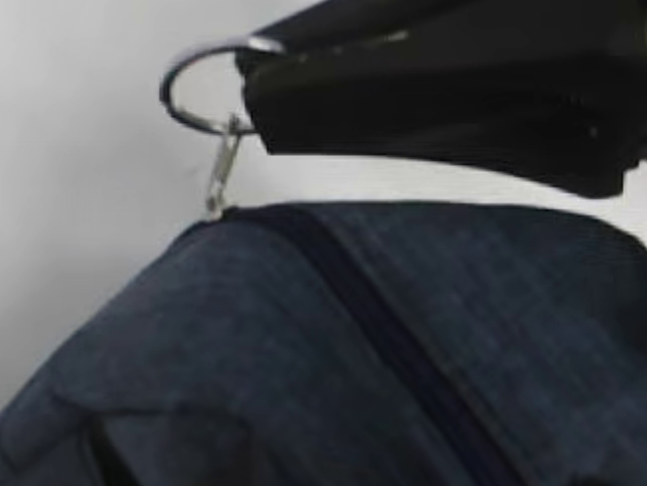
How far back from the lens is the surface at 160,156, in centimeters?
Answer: 34 cm
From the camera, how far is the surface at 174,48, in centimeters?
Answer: 36 cm
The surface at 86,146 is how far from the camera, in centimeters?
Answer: 34 cm
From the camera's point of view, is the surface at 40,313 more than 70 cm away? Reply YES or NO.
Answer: NO
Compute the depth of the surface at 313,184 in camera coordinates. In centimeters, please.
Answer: 34 cm
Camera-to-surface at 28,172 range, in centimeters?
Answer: 33 cm
